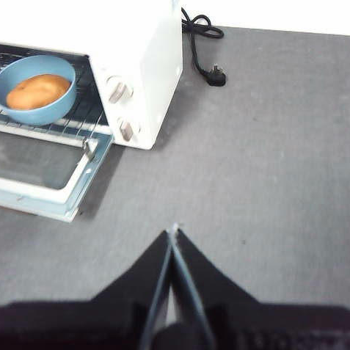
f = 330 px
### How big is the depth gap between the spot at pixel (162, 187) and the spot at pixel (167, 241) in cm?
41.5

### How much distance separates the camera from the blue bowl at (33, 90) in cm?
46.3

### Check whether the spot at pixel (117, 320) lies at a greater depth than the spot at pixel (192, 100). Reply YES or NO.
NO

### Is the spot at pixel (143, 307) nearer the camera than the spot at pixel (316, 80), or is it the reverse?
spot at pixel (143, 307)

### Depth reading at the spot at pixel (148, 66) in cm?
43.3

